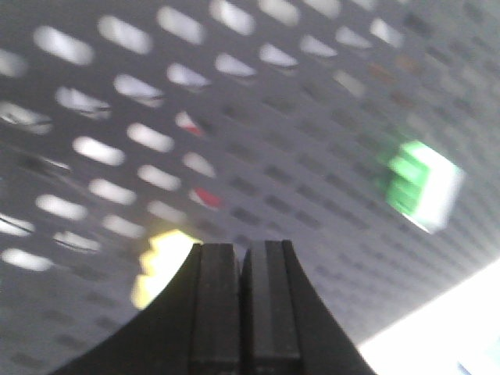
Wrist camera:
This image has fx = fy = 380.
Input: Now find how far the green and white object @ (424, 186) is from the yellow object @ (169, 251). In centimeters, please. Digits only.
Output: 12.8
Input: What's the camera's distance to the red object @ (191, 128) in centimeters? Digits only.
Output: 14.5
